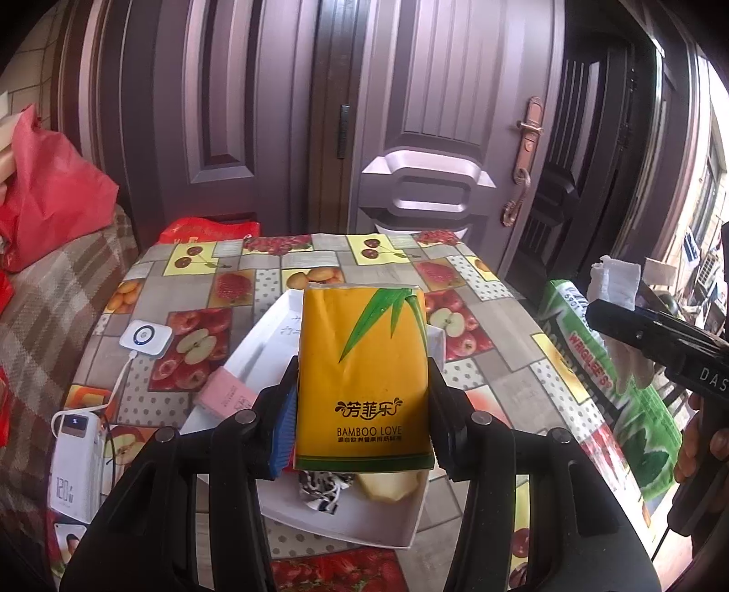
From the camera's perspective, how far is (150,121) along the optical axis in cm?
51.9

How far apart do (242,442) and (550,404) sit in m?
0.428

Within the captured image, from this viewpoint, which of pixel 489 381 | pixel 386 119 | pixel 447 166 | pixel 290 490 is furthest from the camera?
pixel 447 166

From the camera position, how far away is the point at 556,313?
62.0 centimetres

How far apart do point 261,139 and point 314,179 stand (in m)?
0.220

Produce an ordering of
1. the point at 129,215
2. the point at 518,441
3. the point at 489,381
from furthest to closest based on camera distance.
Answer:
the point at 129,215 > the point at 489,381 > the point at 518,441

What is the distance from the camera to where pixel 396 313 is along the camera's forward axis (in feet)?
0.346

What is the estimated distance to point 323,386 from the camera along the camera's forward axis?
3.65 inches

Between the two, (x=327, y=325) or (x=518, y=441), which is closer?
(x=518, y=441)

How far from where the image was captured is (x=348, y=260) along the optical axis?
58.3cm

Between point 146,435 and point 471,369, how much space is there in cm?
45.8

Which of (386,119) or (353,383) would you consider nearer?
(353,383)

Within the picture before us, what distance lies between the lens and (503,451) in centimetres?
6.0

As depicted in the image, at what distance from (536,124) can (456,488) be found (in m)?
1.108

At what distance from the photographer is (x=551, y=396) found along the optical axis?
0.340 metres

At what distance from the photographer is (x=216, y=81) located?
0.526m

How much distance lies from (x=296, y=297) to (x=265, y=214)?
512 mm

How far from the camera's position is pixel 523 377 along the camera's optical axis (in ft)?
1.226

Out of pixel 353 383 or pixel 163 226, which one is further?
pixel 163 226

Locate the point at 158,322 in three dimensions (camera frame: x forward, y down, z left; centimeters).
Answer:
(37.4, 4.4, 34.1)

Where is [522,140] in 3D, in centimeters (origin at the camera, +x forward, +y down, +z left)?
(79.2, -57.0, -57.9)

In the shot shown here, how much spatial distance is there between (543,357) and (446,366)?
182mm

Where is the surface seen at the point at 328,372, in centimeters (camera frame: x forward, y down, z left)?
(9.4, 2.6, 1.3)
